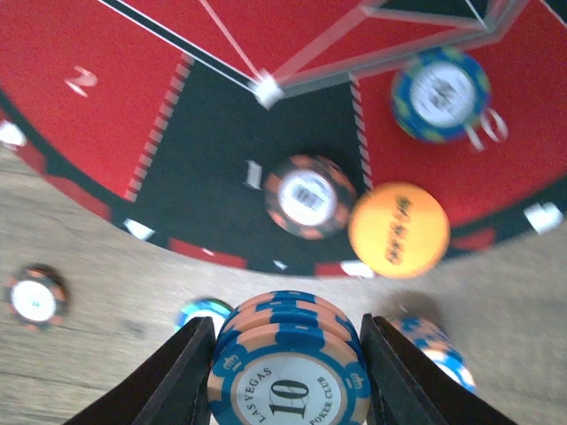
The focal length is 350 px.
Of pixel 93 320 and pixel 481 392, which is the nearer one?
pixel 481 392

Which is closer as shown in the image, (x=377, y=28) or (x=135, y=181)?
(x=377, y=28)

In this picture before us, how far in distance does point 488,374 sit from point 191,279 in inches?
7.01

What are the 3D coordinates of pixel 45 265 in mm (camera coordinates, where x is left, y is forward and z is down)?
(149, 216, 33)

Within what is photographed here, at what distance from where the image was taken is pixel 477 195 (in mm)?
176

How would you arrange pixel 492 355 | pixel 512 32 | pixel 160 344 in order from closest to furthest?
pixel 512 32, pixel 492 355, pixel 160 344

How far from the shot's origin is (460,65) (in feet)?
0.510

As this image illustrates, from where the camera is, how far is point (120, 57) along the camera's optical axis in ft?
0.613

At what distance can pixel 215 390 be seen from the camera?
0.083 m

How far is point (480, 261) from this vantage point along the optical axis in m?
0.183

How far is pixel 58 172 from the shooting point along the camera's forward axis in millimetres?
202

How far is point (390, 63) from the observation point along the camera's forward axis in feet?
0.560

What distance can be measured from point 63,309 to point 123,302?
4.1 cm

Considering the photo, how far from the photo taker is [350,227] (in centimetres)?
18.6

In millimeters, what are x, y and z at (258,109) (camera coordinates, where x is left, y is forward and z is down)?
(12, 182, -54)

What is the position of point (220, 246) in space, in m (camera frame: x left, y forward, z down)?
(0.035, 0.197, 0.019)

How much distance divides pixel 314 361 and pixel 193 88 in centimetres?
15.6

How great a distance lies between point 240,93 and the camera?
18.2cm

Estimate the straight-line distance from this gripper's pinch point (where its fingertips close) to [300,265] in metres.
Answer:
0.099

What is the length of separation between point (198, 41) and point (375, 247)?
143 mm

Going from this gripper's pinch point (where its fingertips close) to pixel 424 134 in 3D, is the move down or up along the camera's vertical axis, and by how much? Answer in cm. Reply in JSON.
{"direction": "up", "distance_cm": 7.1}

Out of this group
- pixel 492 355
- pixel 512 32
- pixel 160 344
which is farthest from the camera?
pixel 160 344

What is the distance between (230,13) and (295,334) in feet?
0.544

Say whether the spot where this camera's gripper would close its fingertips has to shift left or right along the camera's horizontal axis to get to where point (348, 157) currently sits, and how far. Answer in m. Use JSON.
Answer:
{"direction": "right", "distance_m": 0.033}

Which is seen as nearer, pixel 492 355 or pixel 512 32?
pixel 512 32

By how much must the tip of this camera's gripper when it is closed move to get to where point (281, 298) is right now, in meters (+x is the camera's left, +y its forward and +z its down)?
(0.002, -0.008, -0.013)

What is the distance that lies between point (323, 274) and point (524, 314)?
4.35 inches
